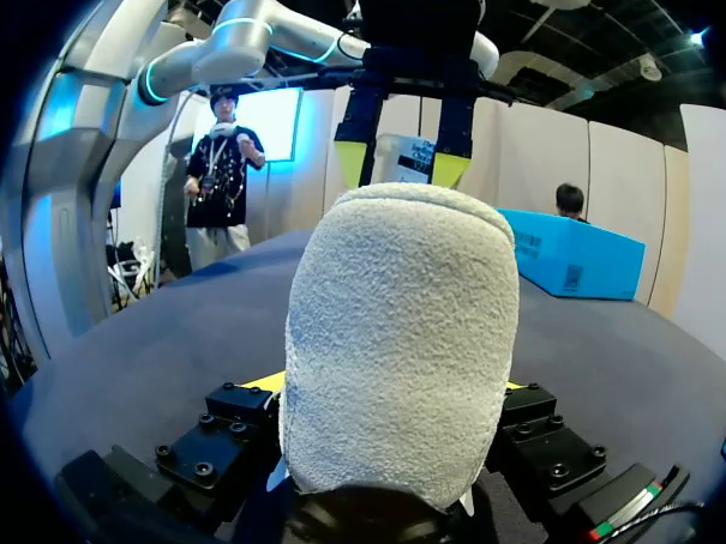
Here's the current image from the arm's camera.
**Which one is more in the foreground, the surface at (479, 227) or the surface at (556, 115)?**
the surface at (479, 227)

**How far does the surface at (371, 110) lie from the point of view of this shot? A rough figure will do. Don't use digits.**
thirteen centimetres

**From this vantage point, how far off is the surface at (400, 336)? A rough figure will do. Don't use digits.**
five centimetres

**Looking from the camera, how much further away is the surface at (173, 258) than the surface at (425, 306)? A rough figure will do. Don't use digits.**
two hundred seventeen centimetres

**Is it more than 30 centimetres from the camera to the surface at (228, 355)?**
no

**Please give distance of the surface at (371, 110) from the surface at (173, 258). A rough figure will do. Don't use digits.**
two hundred ninety-seven centimetres

